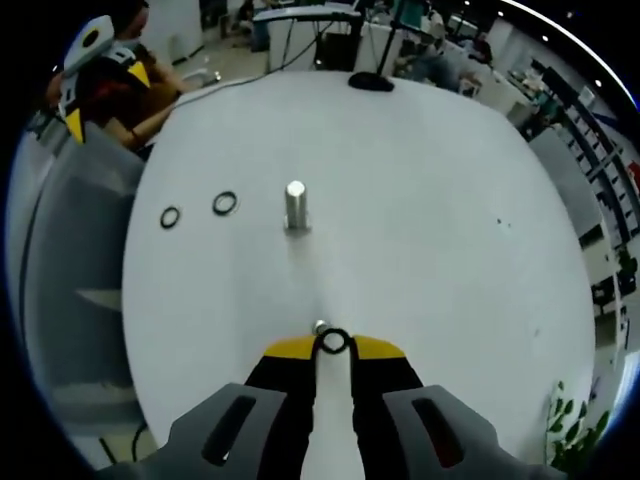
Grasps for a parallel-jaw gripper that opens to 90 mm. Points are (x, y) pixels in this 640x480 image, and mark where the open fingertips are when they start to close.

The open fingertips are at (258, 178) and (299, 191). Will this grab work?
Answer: No

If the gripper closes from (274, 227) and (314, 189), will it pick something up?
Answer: Yes

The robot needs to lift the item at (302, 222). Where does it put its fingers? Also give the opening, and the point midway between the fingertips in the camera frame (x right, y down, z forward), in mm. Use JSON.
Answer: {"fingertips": [[274, 212], [317, 203]], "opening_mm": 42, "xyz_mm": [-30, -35, 200]}

